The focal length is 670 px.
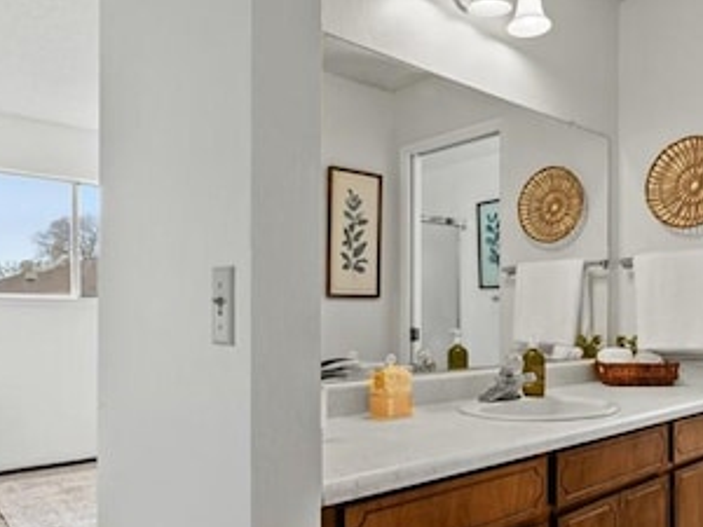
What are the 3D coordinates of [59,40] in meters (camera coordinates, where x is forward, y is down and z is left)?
(3.66, -1.09, 1.45)

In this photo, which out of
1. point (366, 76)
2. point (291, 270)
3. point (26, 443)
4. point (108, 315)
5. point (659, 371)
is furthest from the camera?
point (26, 443)

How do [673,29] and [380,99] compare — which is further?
[673,29]

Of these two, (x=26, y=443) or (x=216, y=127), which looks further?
(x=26, y=443)

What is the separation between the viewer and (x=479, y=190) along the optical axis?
98.9 inches

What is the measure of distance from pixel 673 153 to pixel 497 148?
33.4 inches

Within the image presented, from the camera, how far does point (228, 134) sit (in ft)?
3.34

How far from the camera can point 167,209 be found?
1204mm

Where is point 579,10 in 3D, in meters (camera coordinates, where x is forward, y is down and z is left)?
(2.89, -1.04, -0.96)

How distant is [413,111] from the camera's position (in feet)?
7.47

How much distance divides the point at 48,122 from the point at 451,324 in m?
3.88

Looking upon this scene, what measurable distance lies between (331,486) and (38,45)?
11.2 feet

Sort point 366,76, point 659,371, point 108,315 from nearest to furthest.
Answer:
1. point 108,315
2. point 366,76
3. point 659,371

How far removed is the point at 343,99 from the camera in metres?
2.11

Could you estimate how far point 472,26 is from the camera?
243 cm

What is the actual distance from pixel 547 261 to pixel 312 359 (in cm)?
191

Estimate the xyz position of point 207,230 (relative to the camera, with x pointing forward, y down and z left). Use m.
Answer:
(1.07, -0.04, 0.22)

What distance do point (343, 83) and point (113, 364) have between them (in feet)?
3.67

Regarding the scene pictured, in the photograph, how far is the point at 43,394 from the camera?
484 centimetres

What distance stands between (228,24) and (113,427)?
85cm

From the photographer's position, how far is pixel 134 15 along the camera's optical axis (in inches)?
53.6

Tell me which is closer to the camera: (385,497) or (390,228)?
(385,497)

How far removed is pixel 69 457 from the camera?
4934 mm
